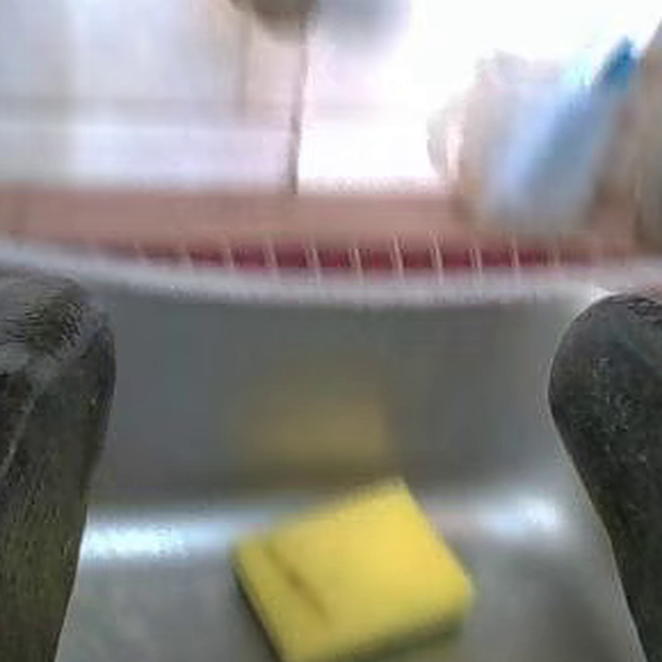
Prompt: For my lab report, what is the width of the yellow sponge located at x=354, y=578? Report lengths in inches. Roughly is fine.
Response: 4 in

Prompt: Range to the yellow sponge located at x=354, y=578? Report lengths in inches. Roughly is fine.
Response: 16 in

